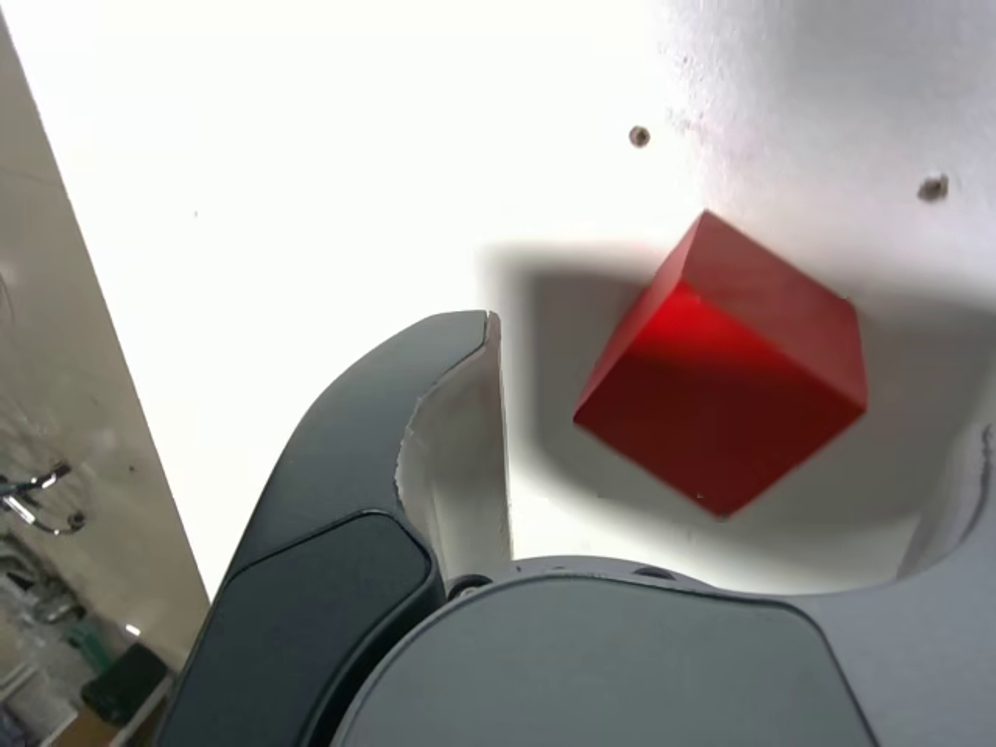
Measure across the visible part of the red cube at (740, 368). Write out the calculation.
Real size ≈ 5.5 cm
Edge pixels: (667, 481), (802, 274)
Size in pixels = √((802 - 667)² + (481 - 274)²) = 247 px
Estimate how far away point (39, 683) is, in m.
3.231
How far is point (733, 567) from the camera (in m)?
0.194
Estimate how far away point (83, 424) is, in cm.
191.6
